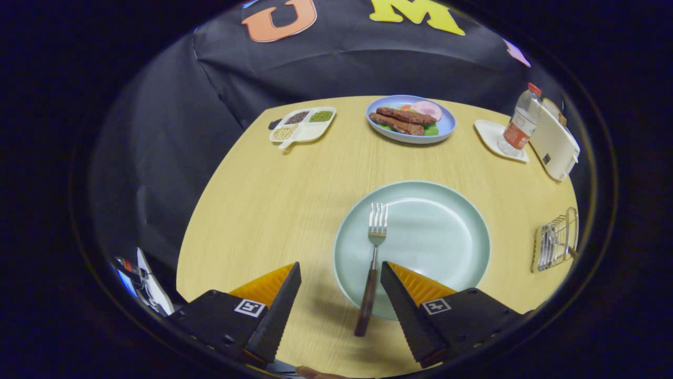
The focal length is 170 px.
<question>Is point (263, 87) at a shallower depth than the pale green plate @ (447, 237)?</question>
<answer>no</answer>
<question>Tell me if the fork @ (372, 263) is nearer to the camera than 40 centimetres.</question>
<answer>yes</answer>
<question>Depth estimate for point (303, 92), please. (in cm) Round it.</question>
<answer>roughly 58 centimetres</answer>
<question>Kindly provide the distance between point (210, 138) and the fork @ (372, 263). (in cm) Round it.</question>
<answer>roughly 86 centimetres</answer>
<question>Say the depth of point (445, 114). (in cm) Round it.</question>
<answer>roughly 32 centimetres</answer>
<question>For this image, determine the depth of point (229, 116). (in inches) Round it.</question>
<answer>roughly 25 inches</answer>
